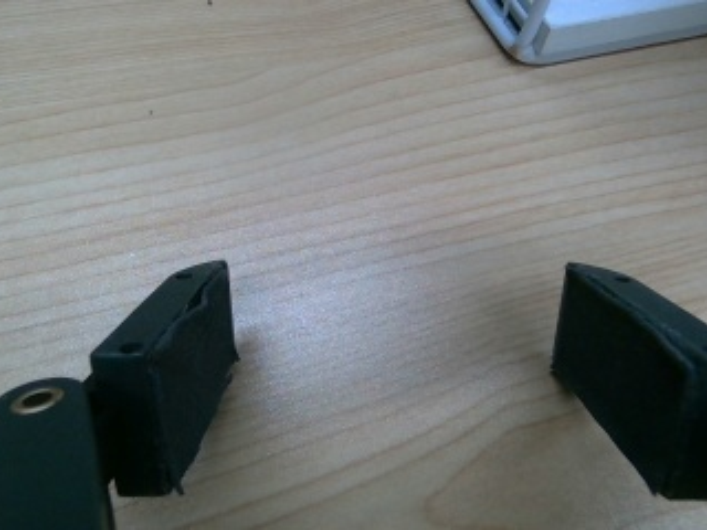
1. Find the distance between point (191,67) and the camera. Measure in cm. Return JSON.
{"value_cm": 15.1}
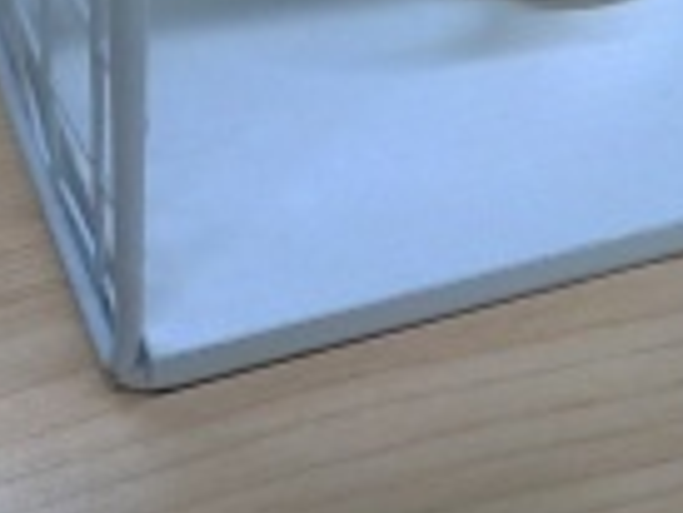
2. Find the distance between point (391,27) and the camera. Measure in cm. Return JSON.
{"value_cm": 23.7}
